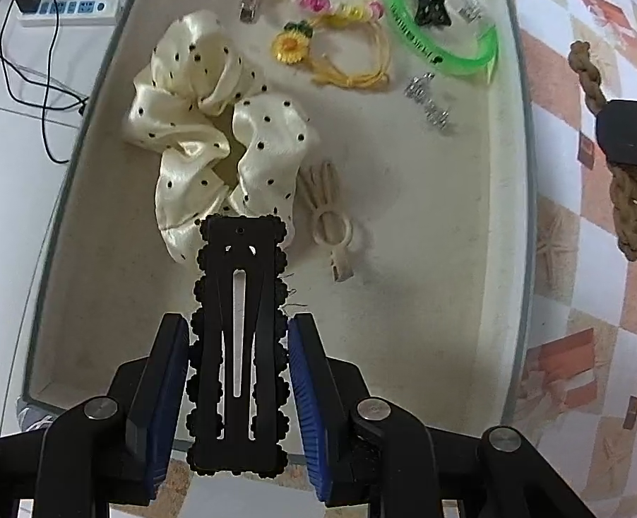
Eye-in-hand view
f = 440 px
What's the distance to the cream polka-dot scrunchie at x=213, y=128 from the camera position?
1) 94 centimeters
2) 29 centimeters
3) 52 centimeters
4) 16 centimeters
4) 16 centimeters

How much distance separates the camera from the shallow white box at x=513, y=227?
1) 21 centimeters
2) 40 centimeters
1) 21 centimeters

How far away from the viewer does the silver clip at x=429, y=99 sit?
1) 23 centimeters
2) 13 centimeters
1) 23 centimeters

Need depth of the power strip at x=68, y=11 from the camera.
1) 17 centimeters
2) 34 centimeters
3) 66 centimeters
3) 66 centimeters

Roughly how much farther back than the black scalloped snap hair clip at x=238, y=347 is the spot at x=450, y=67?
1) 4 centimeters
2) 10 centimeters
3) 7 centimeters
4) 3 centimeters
2) 10 centimeters

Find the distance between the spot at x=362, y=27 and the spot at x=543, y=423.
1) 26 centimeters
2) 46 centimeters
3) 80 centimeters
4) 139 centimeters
1) 26 centimeters

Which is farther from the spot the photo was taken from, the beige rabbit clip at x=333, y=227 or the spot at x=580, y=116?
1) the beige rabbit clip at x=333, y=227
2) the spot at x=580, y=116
2) the spot at x=580, y=116

